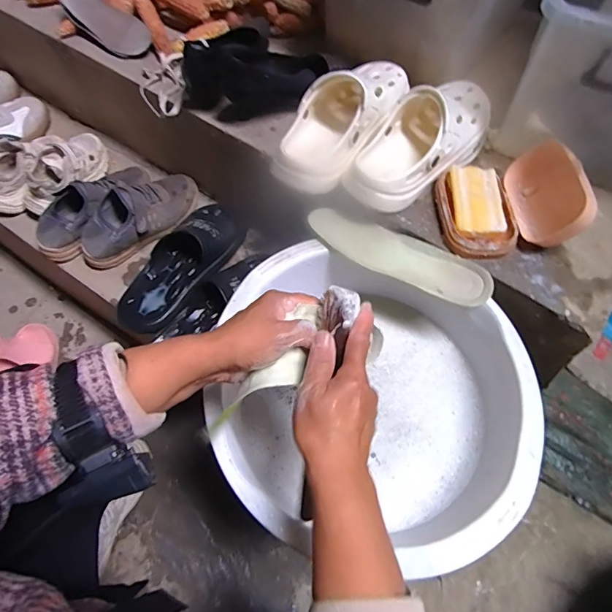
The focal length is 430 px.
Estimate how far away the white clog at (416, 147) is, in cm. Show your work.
Edges: (473, 82), (372, 209)
True span parallel to the image plane ≈ 22.9 cm
Apparent span = √((473 - 372)² + (209 - 82)²) = 162 px
Depth = focal length × true span / apparent span = 430 × 22.9 / 162 = 60.8 cm
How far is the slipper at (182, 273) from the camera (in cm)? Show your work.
Edges: (229, 212), (122, 326)
True span parallel to the image plane ≈ 27.0 cm
Apparent span = √((229 - 122)² + (326 - 212)²) = 156 px
Depth = focal length × true span / apparent span = 430 × 27.0 / 156 = 74.4 cm
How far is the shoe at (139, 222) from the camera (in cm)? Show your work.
Edges: (81, 253), (192, 179)
True span parallel to the image plane ≈ 24.0 cm
Apparent span = √((192 - 81)² + (253 - 179)²) = 133 px
Depth = focal length × true span / apparent span = 430 × 24.0 / 133 = 77.6 cm
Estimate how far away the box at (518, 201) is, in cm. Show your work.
Edges: (438, 225), (591, 184)
True span parallel to the image plane ≈ 20.9 cm
Apparent span = √((591 - 438)² + (225 - 184)²) = 158 px
Depth = focal length × true span / apparent span = 430 × 20.9 / 158 = 56.9 cm
